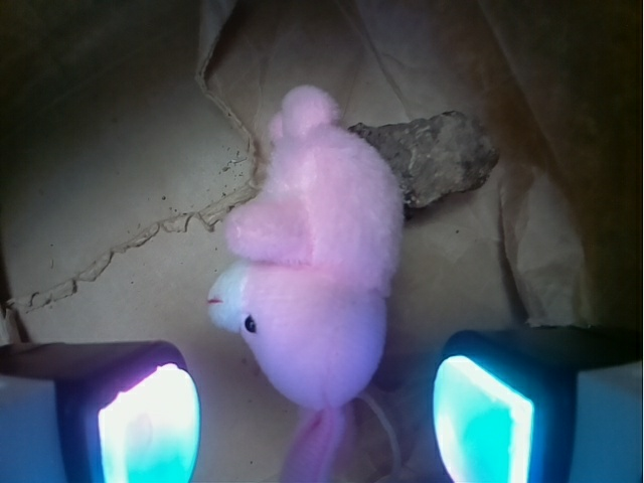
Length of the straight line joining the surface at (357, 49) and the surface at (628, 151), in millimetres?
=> Roughly 83 millimetres
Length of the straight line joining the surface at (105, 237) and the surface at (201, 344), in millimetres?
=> Roughly 50 millimetres
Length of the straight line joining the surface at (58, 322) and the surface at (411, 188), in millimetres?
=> Roughly 123 millimetres
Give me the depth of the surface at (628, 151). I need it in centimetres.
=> Roughly 6.7 centimetres
